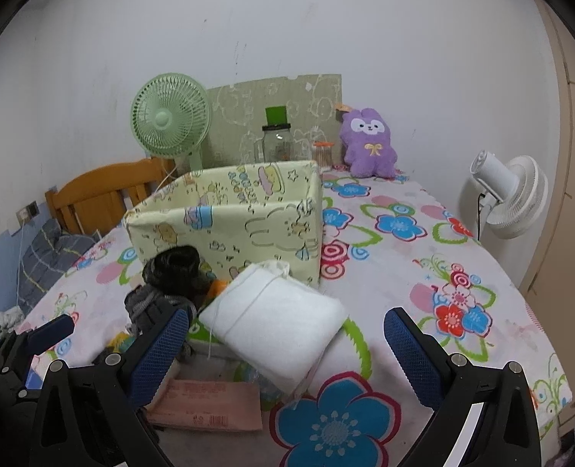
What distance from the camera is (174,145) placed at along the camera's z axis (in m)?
0.480

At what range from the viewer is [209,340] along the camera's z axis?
0.511 ft

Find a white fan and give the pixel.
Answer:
[509, 197]

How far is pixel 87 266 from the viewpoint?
1.007 ft

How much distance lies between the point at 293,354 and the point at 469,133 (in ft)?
2.814

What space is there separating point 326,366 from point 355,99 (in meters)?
0.669

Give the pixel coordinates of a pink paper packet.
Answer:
(208,404)

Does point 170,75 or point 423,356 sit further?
point 170,75

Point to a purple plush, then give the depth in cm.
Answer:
(368, 144), 52.1 cm

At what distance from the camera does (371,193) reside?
448mm

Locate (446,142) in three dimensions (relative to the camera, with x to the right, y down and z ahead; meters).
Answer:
(0.513, -0.301, 0.594)

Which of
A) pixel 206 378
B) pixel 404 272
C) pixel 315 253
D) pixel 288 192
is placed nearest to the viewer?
pixel 206 378

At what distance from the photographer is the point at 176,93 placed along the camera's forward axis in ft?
1.352

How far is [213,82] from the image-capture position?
58.1 cm

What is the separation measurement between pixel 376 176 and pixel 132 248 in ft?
1.831

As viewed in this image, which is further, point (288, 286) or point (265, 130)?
point (265, 130)

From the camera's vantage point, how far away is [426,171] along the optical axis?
0.652m

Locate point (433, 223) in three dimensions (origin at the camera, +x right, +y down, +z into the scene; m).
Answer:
(0.230, -0.017, 0.319)

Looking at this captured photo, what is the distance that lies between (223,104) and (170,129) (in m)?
0.240

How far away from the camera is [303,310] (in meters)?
0.144
